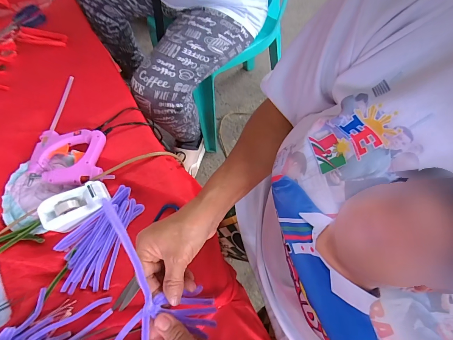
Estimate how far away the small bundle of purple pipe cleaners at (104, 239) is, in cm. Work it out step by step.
Edge pixels: (63, 284), (143, 210)
Actual span ≈ 17.7 cm
Span in pixels = sqrt((143 - 63)^2 + (284 - 210)^2) = 109 px
Focal length ≈ 270 px
Distance = focal length * actual span / span in pixels = 270 * 17.7 / 109 = 43.8 cm
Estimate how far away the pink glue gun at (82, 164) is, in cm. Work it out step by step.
Edge pixels: (29, 170), (102, 170)
Actual span ≈ 14.1 cm
Span in pixels = 102 - 29 = 73 px
Distance = focal length * actual span / span in pixels = 270 * 14.1 / 73 = 52.2 cm
